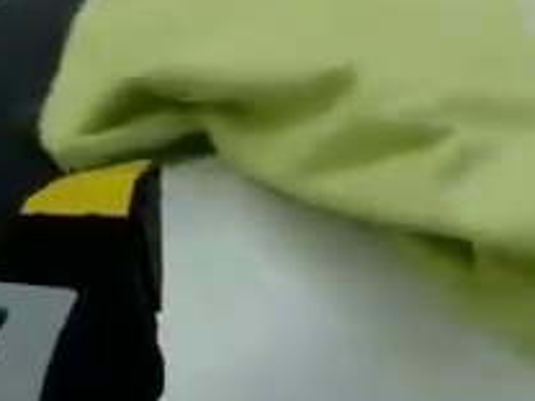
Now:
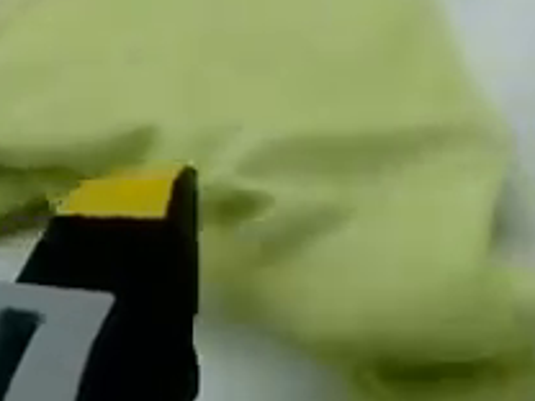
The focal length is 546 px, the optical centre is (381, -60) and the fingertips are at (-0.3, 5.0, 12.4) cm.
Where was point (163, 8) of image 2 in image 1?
out of view
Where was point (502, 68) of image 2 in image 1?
out of view
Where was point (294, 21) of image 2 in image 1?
[426, 14]
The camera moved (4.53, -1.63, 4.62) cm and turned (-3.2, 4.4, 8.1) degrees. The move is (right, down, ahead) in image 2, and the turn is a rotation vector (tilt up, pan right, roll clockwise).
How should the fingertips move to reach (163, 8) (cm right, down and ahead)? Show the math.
Same point in image 1: out of view, so can't triangulate
Estimated depth: about 26.0 cm
Right of the camera: about -11.0 cm
Down from the camera: about 3.5 cm
Offset = (right, down, depth) - fingertips = (-11.0, 3.5, 26.0) - (-0.3, 5.0, 12.4) = (-10.7, -1.5, 13.6) cm
Between the fingers? no
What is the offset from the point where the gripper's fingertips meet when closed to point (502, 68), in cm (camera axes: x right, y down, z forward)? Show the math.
Same point in image 1: out of view, so can't triangulate
Estimated depth: about 23.6 cm
Right of the camera: about 5.5 cm
Down from the camera: about 5.7 cm
Offset = (right, down, depth) - fingertips = (5.5, 5.7, 23.6) - (-0.3, 5.0, 12.4) = (5.8, 0.7, 11.2) cm
Between the fingers? no
